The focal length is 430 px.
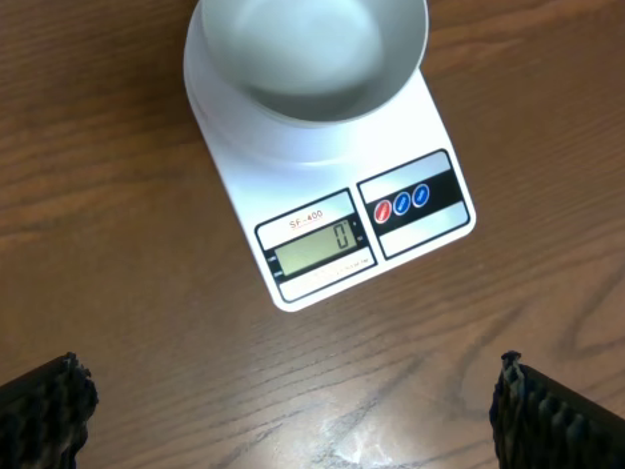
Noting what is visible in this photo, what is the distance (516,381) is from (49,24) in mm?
343

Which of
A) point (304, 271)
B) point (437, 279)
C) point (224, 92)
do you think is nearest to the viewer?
point (224, 92)

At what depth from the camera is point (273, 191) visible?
0.910 feet

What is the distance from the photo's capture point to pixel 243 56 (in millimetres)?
260

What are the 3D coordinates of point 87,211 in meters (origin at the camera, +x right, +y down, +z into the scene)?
(-0.150, -0.016, 0.282)

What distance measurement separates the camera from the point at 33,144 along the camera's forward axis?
28.0 centimetres

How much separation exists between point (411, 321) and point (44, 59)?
310mm

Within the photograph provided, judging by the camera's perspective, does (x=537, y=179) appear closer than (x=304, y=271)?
No

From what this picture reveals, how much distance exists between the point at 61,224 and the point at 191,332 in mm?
111

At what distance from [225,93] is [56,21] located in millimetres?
148

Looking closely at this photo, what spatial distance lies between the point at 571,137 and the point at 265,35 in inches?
9.53

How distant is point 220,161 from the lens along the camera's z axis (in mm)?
274

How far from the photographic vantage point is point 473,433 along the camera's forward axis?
1.015 ft

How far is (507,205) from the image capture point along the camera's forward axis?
0.325m

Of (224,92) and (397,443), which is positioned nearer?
(224,92)

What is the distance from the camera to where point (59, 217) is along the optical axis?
0.916 ft

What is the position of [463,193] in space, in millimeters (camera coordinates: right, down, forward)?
(103, -28, 301)

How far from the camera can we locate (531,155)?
13.00 inches

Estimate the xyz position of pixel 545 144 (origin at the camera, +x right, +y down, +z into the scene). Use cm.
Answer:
(17.6, -6.8, 33.3)

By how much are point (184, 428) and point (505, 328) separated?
0.235m

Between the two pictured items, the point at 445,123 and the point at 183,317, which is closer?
the point at 183,317

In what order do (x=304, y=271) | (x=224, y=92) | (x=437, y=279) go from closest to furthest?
1. (x=224, y=92)
2. (x=304, y=271)
3. (x=437, y=279)

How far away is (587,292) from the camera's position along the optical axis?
1.080 ft
